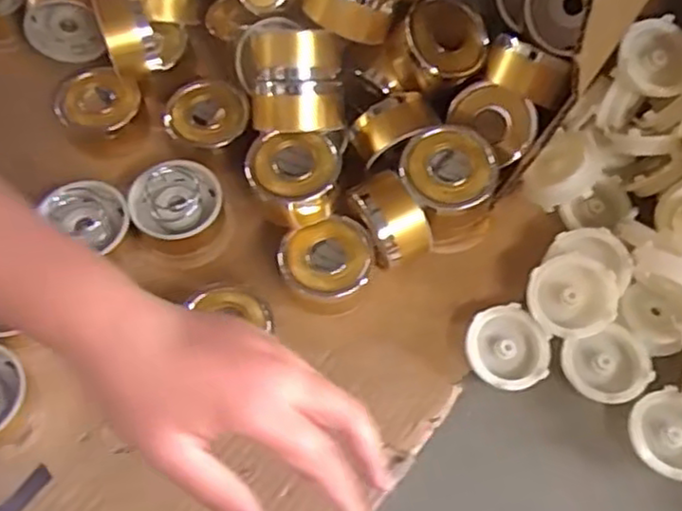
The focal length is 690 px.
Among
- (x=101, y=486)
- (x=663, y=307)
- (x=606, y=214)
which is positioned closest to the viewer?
(x=101, y=486)

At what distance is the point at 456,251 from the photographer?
1.727 ft

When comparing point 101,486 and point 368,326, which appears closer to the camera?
point 101,486

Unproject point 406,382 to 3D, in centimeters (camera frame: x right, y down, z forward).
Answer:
(4.5, 8.8, 48.0)

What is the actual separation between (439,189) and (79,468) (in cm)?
30.5

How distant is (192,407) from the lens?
0.311m

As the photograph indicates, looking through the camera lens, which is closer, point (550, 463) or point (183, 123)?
point (550, 463)

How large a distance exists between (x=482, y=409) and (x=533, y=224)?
14.8cm

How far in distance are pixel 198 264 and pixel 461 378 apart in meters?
0.212

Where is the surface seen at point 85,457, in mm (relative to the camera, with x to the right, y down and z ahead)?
(-170, 134, 455)

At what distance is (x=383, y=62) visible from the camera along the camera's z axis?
20.75 inches

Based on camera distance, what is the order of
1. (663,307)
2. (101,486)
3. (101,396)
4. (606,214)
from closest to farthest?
(101,396) → (101,486) → (663,307) → (606,214)

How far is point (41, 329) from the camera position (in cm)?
32.1

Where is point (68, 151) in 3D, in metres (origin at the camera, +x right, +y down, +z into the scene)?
(-0.225, -0.086, 0.567)

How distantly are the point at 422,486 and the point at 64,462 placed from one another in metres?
0.237

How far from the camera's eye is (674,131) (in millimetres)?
505

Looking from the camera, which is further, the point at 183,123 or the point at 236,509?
the point at 183,123

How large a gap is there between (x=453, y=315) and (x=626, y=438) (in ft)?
0.457

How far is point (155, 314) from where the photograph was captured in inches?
12.63

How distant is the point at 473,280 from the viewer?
1.696 feet

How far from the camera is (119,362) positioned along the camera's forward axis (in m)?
0.309

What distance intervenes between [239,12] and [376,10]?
15.6 centimetres

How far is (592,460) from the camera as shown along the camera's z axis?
1.501ft
